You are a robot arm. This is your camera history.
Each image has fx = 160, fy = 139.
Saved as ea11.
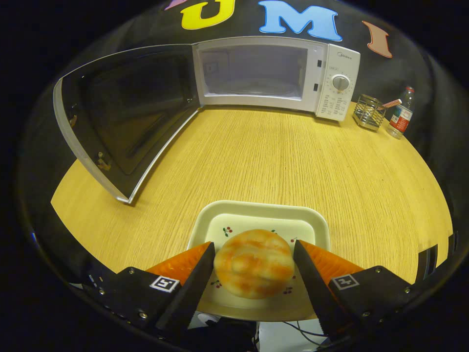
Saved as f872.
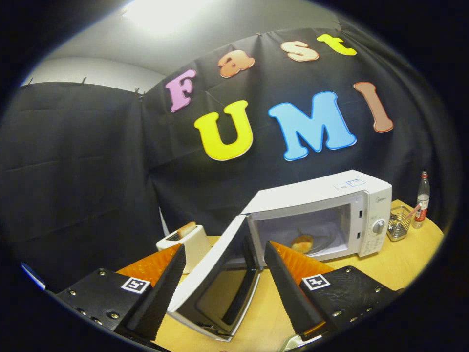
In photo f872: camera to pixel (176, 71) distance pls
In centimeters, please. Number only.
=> 88
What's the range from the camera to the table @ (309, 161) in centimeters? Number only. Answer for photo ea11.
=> 26
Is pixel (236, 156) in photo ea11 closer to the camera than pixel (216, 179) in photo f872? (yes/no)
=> yes
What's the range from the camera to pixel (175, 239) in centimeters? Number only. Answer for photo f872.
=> 49
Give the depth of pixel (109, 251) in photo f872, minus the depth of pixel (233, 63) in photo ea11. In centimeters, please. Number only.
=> 26
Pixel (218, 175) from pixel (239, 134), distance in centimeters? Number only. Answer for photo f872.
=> 26
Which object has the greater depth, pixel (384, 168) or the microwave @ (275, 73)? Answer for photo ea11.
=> microwave @ (275, 73)
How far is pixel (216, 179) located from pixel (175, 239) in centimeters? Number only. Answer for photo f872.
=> 42
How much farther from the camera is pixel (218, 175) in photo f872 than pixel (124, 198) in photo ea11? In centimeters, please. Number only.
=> 61
